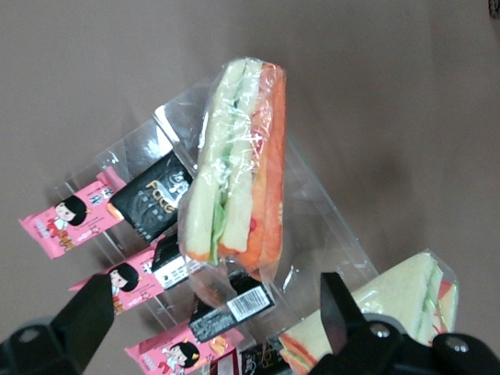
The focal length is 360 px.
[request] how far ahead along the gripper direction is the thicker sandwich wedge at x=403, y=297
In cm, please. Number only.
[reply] 9.5
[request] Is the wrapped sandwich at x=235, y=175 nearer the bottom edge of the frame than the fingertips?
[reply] no
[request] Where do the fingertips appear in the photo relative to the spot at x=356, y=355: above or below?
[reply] above
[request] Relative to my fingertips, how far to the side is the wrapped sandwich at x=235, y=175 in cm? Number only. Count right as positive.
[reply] +0.6
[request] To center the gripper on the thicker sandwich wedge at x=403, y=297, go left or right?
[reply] right
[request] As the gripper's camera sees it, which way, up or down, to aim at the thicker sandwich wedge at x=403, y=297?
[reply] down
